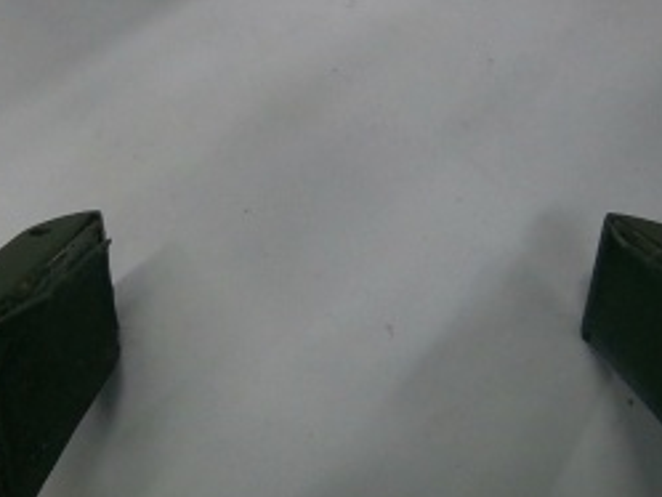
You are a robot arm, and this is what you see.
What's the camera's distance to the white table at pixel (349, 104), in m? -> Around 0.124 metres.
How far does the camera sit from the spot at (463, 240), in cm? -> I'd estimate 11.1 centimetres.
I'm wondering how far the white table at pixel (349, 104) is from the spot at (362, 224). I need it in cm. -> My estimate is 2.9 centimetres.
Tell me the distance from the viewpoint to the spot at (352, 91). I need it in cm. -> About 12.5 centimetres from the camera.
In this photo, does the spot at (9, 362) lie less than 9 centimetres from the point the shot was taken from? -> Yep
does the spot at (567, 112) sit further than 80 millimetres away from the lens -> Yep
